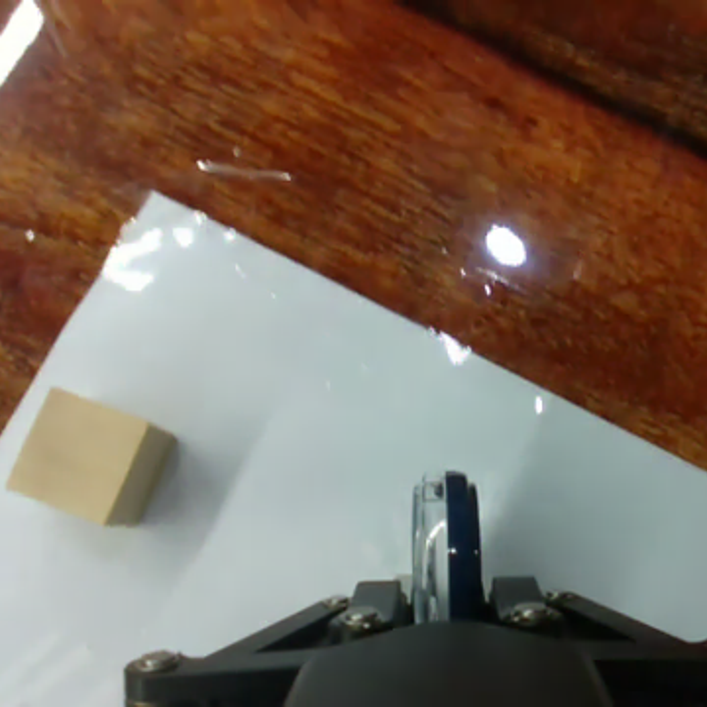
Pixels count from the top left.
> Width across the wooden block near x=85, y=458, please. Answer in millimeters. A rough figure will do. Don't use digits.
thirty-eight millimetres
